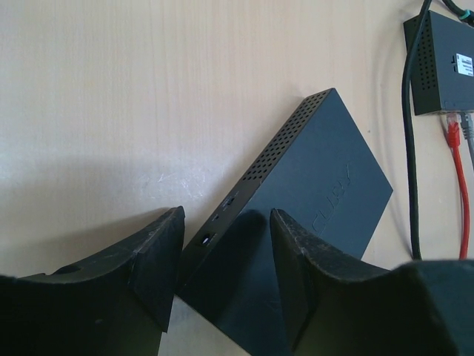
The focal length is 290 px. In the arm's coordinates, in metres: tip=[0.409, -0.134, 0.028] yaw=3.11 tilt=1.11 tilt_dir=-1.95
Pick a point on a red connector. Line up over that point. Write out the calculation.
Red connector: at (453, 126)
Spot straight below the gripper: (225, 213)
Error right in the image ≈ 0.324 m
Error up in the image ≈ 0.102 m
Image right, in the arm's axes = (cos(yaw), sin(yaw)) = (cos(3.11), sin(3.11)) = (-1.000, 0.032)
Image up, in the arm's axes = (-sin(yaw), cos(yaw)) = (-0.032, -1.000)
Move = error right × image right + error up × image up = 0.324 × (-1.000, 0.032) + 0.102 × (-0.032, -1.000) = (-0.327, -0.092) m
New position = tip + move = (0.409, -0.134) + (-0.327, -0.092) = (0.082, -0.226) m
Distance to move = √((-0.327)² + (-0.092)²) = 0.340 m
Lined up before the move (within 0.02 m)? 0.340 ≥ 0.02, so no
